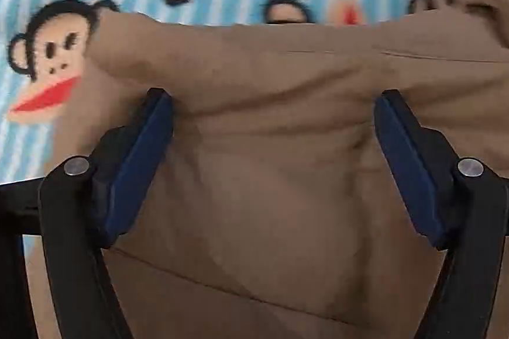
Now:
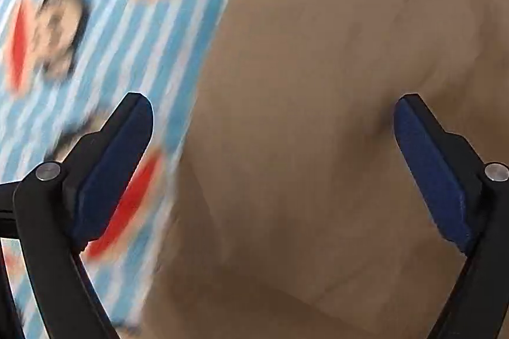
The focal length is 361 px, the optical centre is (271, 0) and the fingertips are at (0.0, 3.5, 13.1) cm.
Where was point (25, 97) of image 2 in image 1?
out of view
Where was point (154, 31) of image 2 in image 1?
[25, 157]
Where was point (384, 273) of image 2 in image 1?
out of view
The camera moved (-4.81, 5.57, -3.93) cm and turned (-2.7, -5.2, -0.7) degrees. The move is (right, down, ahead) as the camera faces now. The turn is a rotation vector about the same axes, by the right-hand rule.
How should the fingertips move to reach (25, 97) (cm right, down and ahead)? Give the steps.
Match in image 1: out of view, so can't triangulate
Depth ≈ 17.4 cm
Right of the camera ≈ -14.7 cm
Down from the camera ≈ 5.8 cm
From the fingertips = (right, down, depth) − fingertips = (-14.7, 5.8, 17.4) − (0.0, 3.5, 13.1) = (-14.7, 2.3, 4.3) cm
Would the fingertips close on that exact spot? no
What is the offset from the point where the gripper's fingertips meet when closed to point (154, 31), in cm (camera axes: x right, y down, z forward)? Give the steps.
Match in image 1: (25, 157)
Lens distortion: too large to triangulate
Depth ≈ 19.5 cm
Right of the camera ≈ -6.6 cm
Down from the camera ≈ 1.8 cm
From the fingertips = (right, down, depth) − fingertips = (-6.6, 1.8, 19.5) − (0.0, 3.5, 13.1) = (-6.6, -1.7, 6.4) cm
Would the fingertips close on that exact spot? no
